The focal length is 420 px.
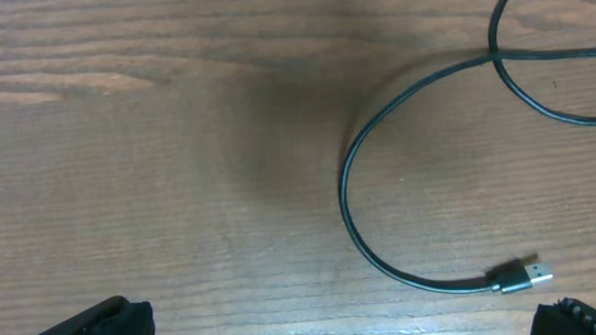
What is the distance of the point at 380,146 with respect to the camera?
0.845ft

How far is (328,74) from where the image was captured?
0.878ft

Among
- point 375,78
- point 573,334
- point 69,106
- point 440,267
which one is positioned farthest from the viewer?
point 69,106

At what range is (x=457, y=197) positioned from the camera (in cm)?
24.8

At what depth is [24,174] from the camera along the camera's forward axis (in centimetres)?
28.1

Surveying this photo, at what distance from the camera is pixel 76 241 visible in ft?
0.89

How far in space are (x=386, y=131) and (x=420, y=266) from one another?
0.283ft

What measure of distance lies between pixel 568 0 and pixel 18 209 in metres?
0.38

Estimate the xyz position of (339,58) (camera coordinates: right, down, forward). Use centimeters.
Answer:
(2.7, -7.1, 26.8)

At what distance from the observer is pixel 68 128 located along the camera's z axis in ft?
0.93

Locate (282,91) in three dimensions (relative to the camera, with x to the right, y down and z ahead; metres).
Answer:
(-0.009, -0.049, 0.270)

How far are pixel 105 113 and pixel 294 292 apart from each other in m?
0.17

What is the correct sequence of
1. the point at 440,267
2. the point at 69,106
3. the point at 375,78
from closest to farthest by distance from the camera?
the point at 440,267, the point at 375,78, the point at 69,106

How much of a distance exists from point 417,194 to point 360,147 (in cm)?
4.6

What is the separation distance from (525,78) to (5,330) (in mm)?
357

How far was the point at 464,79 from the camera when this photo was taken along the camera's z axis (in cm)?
25.7

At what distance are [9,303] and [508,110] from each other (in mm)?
331

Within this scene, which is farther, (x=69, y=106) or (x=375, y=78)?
(x=69, y=106)

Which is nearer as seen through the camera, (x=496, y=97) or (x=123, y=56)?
(x=496, y=97)

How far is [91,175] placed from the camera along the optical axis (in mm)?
276

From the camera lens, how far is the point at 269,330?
250mm

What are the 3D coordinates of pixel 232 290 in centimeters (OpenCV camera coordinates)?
(-3.9, 7.5, 25.6)

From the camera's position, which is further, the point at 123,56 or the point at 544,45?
the point at 123,56
